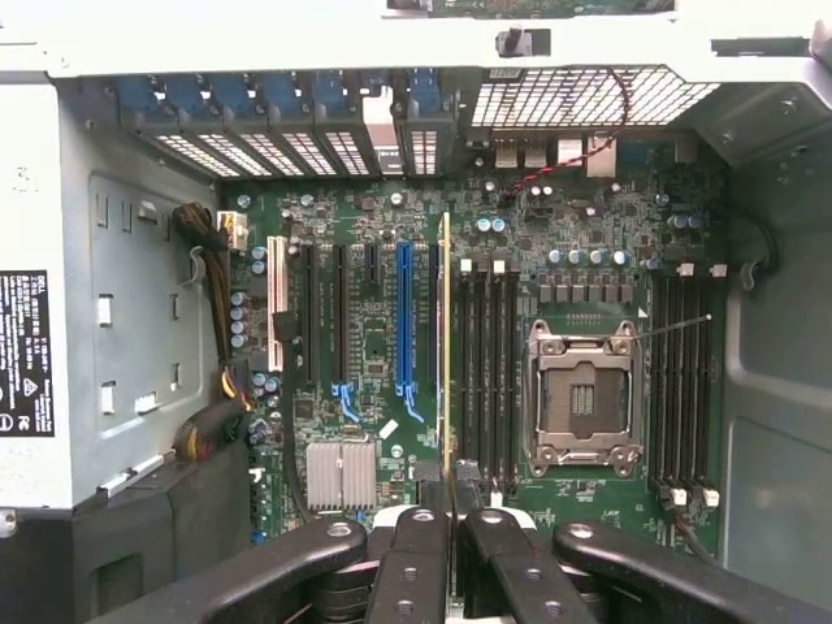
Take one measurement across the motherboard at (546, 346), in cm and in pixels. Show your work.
True span ~ 31.8 cm
Opposite edges: (233, 346), (722, 346)
Span in pixels = 722 - 233 = 489 px
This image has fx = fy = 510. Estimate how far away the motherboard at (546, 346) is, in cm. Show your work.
Distance = focal length * true span / span in pixels = 510 * 31.8 / 489 = 33.2 cm
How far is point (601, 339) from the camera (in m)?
0.33
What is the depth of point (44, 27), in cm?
18.5
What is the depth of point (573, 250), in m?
0.33
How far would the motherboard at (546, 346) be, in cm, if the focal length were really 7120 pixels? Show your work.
Distance = focal length * true span / span in pixels = 7120 * 31.8 / 489 = 463.0 cm
